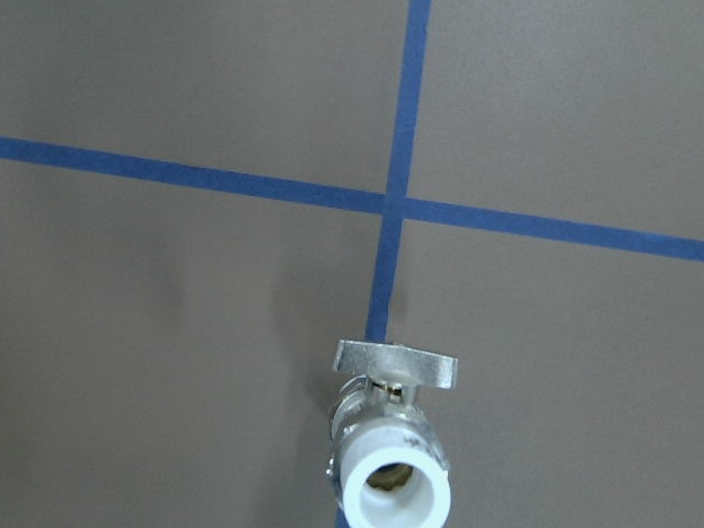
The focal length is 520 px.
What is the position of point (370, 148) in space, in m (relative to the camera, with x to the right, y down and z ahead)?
(0.009, -0.055, 0.248)

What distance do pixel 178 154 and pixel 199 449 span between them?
0.464 ft

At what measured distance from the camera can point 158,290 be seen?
9.73 inches

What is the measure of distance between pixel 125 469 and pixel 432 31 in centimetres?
25.5

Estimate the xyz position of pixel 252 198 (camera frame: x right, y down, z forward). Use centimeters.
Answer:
(-4.7, -3.1, 24.7)

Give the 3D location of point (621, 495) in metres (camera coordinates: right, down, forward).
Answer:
(0.134, 0.116, 0.261)

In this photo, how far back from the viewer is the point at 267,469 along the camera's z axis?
254 mm

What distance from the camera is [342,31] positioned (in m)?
0.244

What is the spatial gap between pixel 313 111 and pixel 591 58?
0.135 meters

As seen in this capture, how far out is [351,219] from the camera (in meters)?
0.249

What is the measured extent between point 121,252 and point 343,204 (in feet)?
0.351

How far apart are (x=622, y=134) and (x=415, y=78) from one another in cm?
10.3

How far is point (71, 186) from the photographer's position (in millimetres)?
243

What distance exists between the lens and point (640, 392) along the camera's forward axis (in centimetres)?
25.9

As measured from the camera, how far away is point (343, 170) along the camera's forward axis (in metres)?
0.248

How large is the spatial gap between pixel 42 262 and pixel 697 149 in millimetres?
317

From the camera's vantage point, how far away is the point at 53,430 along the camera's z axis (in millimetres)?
249

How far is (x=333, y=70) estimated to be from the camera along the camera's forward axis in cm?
24.5
